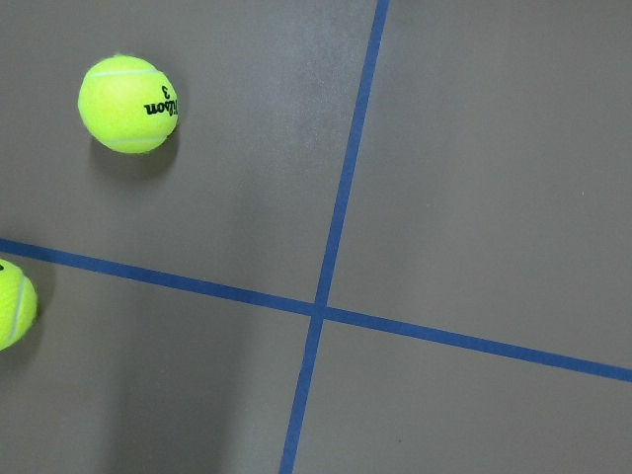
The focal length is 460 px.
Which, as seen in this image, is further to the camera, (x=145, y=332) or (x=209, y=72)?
(x=209, y=72)

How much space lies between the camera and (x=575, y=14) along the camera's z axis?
0.415 meters

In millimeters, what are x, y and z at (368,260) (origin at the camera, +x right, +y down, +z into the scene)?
(43, 20, 371)

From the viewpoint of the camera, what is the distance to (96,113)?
312 mm

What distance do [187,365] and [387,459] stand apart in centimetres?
17.0

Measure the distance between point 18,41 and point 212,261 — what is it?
24.4 centimetres

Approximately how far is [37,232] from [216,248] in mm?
139

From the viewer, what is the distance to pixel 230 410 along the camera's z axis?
34.8 cm

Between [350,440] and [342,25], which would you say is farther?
[342,25]

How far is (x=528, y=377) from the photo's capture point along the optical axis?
1.207 ft

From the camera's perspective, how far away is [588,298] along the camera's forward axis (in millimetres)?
380

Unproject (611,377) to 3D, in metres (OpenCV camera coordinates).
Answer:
(0.243, 0.117, 0.374)

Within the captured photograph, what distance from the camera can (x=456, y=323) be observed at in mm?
370

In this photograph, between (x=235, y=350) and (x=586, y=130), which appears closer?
(x=235, y=350)

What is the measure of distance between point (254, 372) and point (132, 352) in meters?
0.094

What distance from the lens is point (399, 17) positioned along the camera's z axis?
15.81 inches

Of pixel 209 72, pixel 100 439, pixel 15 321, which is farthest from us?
pixel 209 72

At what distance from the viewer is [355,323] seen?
0.364 m

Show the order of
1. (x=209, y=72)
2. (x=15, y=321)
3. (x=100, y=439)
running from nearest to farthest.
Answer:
(x=15, y=321)
(x=100, y=439)
(x=209, y=72)

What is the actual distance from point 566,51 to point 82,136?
42.5cm

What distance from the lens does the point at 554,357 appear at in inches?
14.65

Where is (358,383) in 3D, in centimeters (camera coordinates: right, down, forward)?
(3.3, 11.6, 35.7)

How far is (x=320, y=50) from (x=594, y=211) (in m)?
0.274
